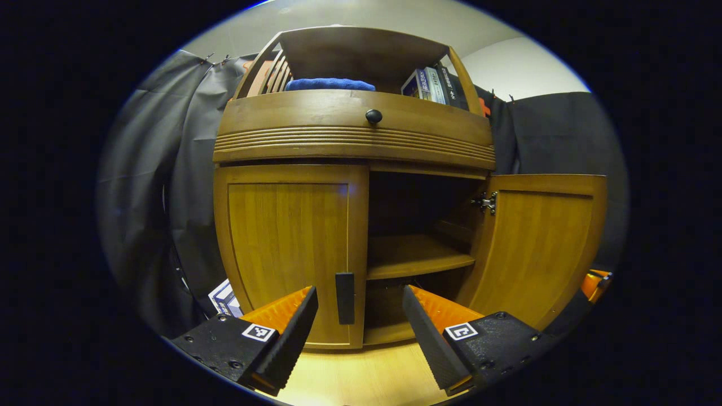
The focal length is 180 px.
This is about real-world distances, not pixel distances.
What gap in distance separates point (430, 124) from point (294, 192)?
24.8 centimetres

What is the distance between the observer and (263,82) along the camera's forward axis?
1.093 ft

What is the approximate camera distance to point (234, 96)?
0.233 meters

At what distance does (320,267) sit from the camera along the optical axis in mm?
279

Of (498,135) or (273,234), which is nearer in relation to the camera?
(273,234)

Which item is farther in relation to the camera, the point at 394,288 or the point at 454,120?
the point at 394,288

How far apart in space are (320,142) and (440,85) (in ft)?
1.363

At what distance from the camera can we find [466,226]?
0.372 m

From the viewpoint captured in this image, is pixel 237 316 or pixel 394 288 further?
pixel 394 288

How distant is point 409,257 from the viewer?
0.374 metres

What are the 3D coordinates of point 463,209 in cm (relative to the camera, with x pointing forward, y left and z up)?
(38.8, -24.9, -1.3)

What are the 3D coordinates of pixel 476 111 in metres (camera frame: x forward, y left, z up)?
(0.294, -0.262, 0.240)

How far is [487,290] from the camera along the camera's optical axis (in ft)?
0.893

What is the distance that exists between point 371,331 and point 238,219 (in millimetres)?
455

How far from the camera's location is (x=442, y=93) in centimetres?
36.3

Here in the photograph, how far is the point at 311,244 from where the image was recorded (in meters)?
0.270

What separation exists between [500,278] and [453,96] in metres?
0.496
